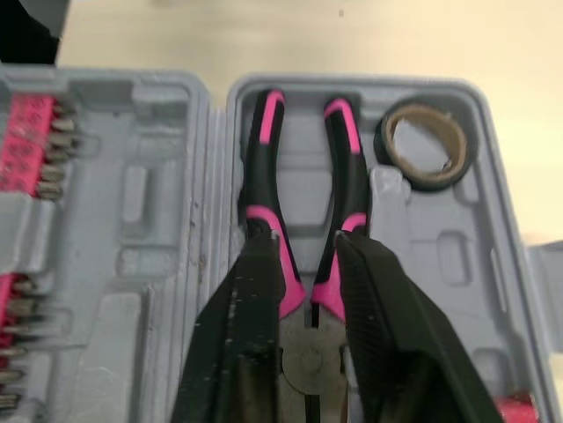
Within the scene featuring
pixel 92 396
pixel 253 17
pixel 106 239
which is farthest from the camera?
pixel 253 17

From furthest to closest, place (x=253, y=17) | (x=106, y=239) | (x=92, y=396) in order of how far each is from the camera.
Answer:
(x=253, y=17) > (x=106, y=239) > (x=92, y=396)

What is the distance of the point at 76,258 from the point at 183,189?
2.11 inches

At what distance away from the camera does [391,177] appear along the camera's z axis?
146 millimetres

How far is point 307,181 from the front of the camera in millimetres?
157

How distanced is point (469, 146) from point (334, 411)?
126 mm

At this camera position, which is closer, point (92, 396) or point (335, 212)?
point (92, 396)

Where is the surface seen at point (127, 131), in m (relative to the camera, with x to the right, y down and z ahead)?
(-0.071, -0.039, 0.161)

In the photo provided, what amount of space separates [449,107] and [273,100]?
8.5cm

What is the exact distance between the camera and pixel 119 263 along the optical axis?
141 millimetres

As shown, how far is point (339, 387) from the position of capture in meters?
0.12

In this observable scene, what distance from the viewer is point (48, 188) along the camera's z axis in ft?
0.46

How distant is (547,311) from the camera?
12.6 cm

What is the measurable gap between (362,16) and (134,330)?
20.8cm

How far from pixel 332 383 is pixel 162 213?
0.10 m

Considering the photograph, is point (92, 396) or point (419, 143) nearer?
point (92, 396)

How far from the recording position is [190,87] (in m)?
0.15

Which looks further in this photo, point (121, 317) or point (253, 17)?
point (253, 17)

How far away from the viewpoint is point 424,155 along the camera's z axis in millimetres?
157

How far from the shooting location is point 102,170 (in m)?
0.15

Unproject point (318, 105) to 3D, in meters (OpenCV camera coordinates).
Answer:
(0.019, -0.053, 0.165)

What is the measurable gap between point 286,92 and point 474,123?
0.289 ft

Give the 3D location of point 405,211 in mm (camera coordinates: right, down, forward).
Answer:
(52, -1, 143)
